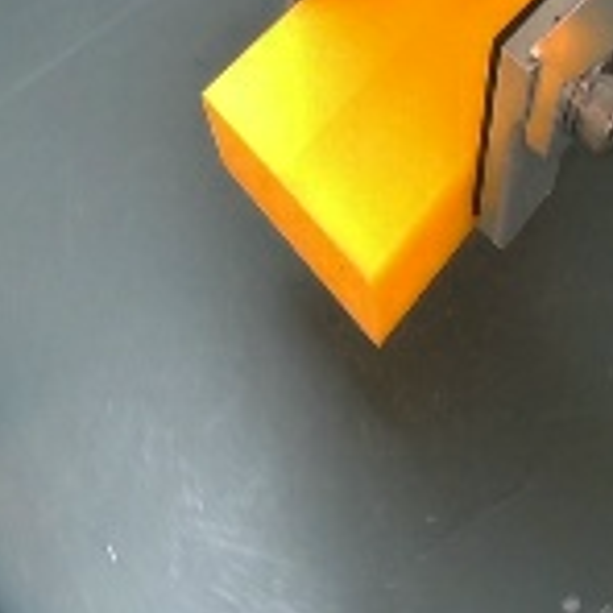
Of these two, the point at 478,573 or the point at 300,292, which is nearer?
the point at 478,573

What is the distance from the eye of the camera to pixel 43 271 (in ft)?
0.635

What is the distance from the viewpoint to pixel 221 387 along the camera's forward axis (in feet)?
0.586

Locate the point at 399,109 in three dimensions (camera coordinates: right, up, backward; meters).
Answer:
(0.020, 0.031, -0.134)

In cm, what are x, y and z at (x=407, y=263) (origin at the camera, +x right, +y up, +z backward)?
(2.0, 0.7, -12.8)

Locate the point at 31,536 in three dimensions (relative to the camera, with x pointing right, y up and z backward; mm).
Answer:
(-65, -41, -167)

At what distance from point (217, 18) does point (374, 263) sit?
136 mm

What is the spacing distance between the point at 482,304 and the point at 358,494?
0.055 m

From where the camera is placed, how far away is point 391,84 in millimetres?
137

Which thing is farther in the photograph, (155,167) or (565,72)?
(155,167)

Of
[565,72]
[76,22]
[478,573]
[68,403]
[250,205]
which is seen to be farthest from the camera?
[76,22]

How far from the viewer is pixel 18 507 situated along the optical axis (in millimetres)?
170

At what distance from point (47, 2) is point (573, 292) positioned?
0.195 meters

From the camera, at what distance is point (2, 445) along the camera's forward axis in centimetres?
17.5

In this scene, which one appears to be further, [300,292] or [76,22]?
[76,22]

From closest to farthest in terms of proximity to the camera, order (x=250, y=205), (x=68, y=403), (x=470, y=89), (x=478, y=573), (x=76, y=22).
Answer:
1. (x=470, y=89)
2. (x=478, y=573)
3. (x=68, y=403)
4. (x=250, y=205)
5. (x=76, y=22)

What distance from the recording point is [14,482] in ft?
0.564

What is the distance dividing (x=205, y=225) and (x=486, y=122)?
0.332 ft

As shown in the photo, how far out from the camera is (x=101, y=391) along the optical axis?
0.589 ft

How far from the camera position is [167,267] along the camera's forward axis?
0.193m

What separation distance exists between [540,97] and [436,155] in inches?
1.01

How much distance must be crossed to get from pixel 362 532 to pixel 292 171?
0.071 m

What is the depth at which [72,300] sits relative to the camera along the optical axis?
0.623 ft
